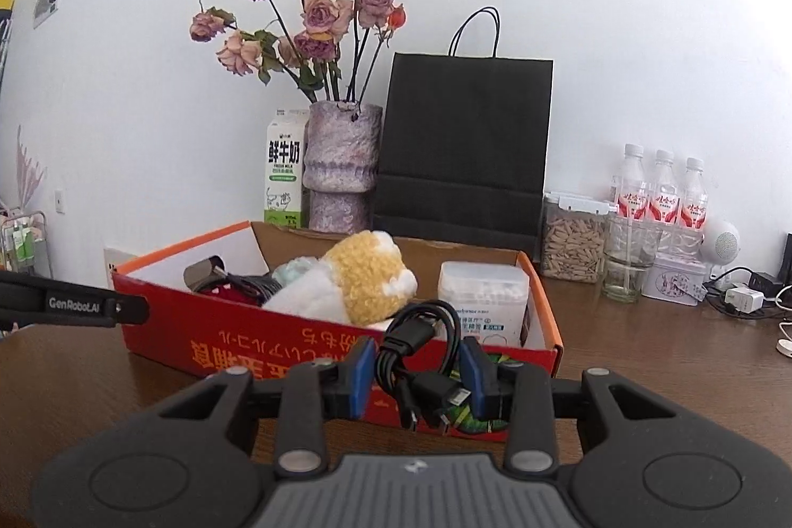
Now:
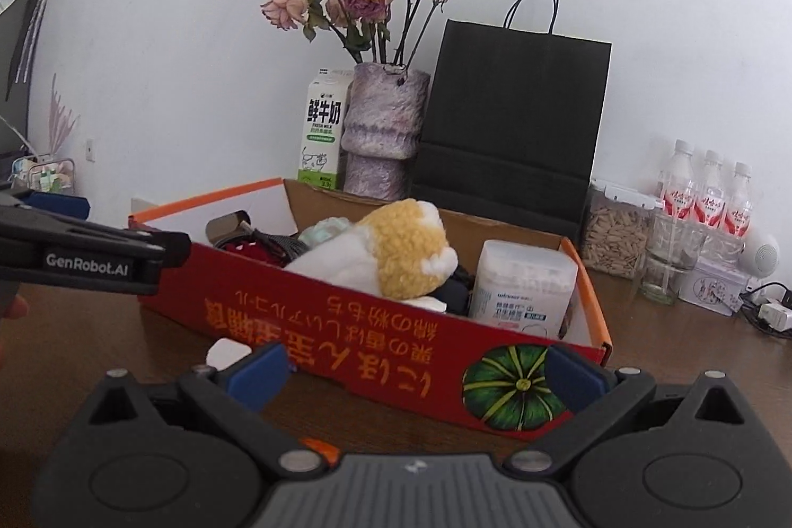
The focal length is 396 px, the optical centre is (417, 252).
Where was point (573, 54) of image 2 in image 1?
[517, 75]
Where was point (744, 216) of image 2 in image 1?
[699, 208]
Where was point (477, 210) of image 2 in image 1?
[438, 234]
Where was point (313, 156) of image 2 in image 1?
[277, 195]
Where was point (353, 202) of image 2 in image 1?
[319, 238]
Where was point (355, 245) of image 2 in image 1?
[322, 278]
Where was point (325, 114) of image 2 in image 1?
[285, 154]
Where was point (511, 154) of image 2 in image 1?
[465, 177]
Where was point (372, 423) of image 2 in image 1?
[354, 439]
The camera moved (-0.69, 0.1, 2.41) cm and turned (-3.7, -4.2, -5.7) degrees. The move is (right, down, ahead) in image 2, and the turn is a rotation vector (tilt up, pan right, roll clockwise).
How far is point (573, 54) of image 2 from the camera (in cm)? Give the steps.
In image 1: (517, 75)
Lens distortion: too large to triangulate
Depth by eye ≈ 46.7 cm
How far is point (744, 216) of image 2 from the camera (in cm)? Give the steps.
In image 1: (699, 208)
Lens distortion: too large to triangulate
Depth by eye ≈ 47.6 cm
